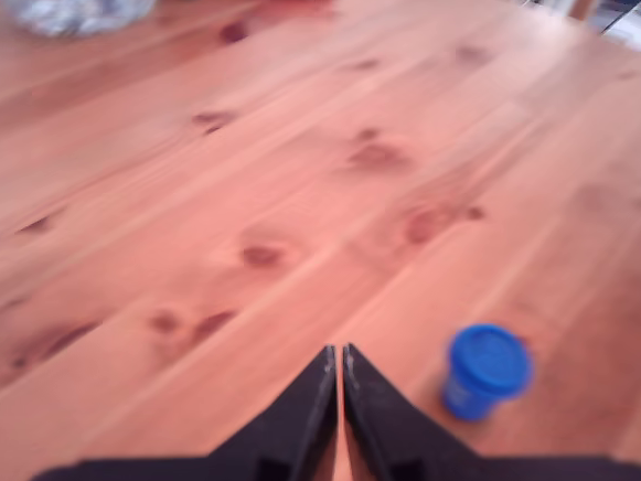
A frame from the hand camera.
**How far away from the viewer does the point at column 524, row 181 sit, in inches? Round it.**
~15 in

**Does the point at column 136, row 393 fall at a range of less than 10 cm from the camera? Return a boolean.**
False

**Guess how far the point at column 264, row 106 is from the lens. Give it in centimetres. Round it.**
~41 cm

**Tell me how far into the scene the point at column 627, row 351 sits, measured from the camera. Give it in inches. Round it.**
~11 in

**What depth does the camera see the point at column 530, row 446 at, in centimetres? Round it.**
~23 cm

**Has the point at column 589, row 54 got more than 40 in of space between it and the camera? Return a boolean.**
False

